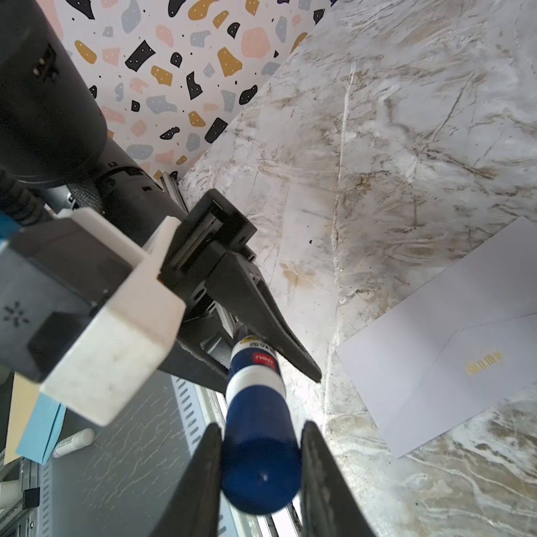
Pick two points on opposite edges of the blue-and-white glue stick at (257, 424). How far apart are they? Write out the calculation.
Real size: about 2.0 cm
Opposite edges: (226, 424), (292, 426)
Size in pixels = sqrt((292 - 226)^2 + (426 - 424)^2) = 66 px
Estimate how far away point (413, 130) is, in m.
0.38
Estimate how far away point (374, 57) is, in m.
0.45
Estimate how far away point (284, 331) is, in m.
0.16
